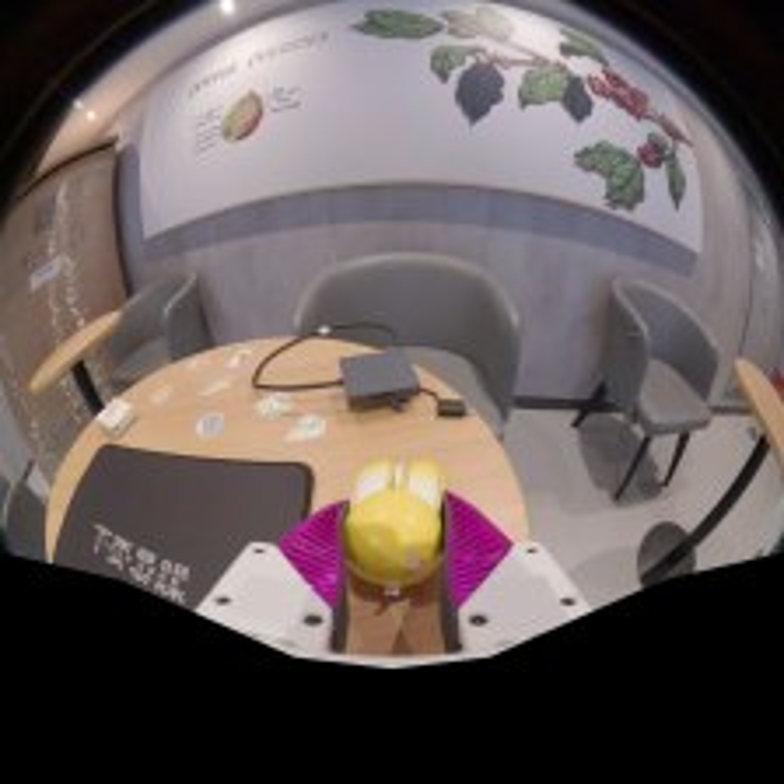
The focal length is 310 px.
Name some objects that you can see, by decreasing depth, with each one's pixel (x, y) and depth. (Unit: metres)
1. gray chair: [166, 323], 1.039 m
2. gray chair: [449, 316], 1.033 m
3. sticker: [215, 386], 0.350 m
4. sticker: [278, 404], 0.319 m
5. sticker: [211, 421], 0.294 m
6. sticker: [309, 428], 0.287 m

